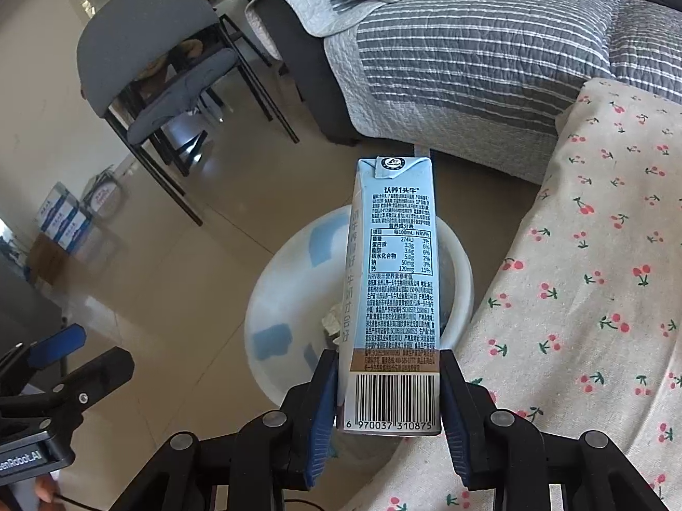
Before I pick it up, is the light blue milk carton at (387, 372) wider than 7 cm?
(1) Yes
(2) No
(2)
i need the depth for the light blue milk carton at (387, 372)
(1) 10.1 cm
(2) 17.8 cm
(1)
